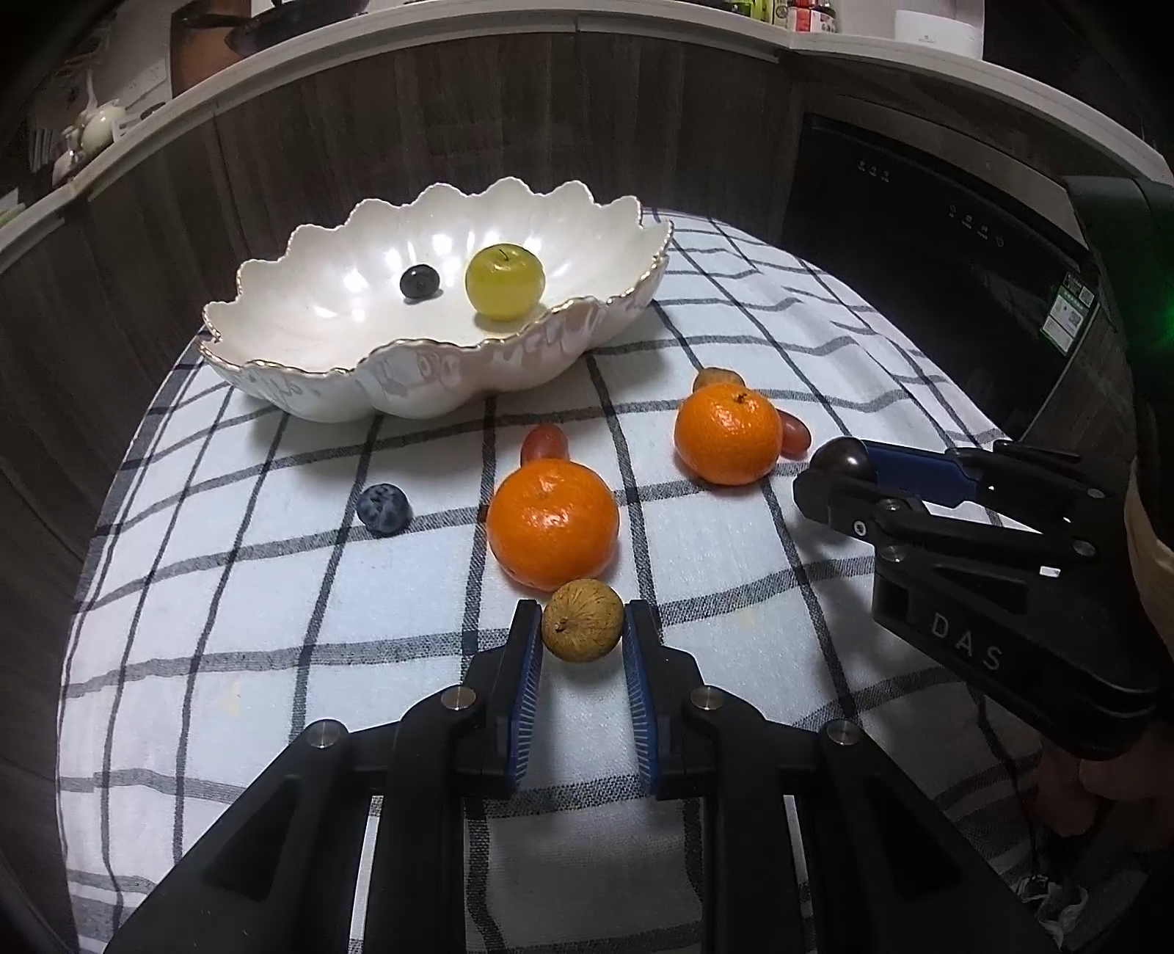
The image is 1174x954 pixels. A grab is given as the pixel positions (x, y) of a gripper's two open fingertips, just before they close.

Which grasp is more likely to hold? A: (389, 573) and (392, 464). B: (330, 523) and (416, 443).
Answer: A

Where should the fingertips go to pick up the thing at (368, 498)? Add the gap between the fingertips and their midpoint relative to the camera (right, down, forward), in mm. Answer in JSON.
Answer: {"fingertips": [[341, 539], [430, 489]], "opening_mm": 44, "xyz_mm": [-81, 6, 175]}

